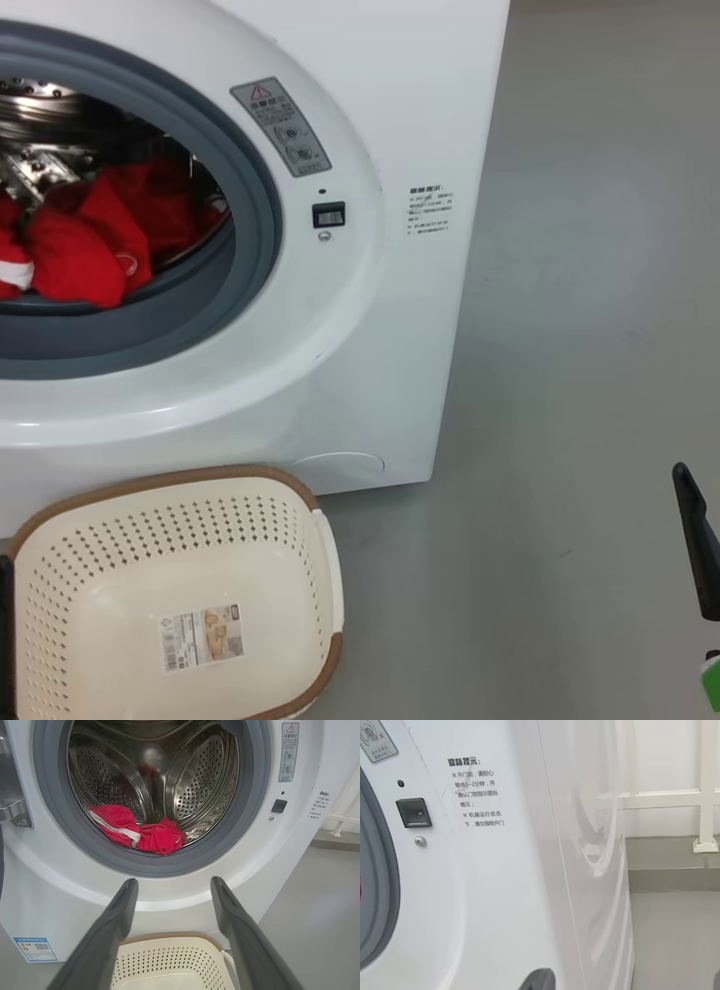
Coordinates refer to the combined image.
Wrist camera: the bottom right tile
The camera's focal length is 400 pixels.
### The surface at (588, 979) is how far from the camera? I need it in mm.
Roughly 434 mm.

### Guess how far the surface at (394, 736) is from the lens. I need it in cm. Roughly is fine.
Roughly 33 cm.

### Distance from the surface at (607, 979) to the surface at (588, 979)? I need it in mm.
Roughly 125 mm.

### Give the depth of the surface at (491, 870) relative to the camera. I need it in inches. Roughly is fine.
Roughly 13 in.

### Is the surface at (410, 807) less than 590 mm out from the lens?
Yes.

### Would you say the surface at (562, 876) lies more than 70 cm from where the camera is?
No.

